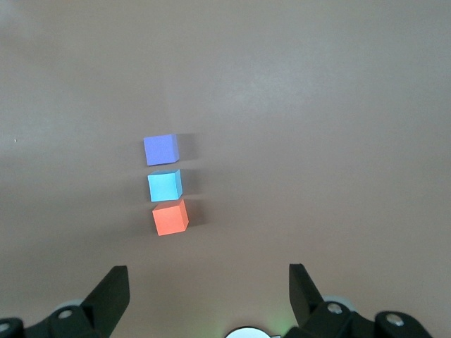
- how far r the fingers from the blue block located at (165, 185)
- The gap is 44.8 centimetres.
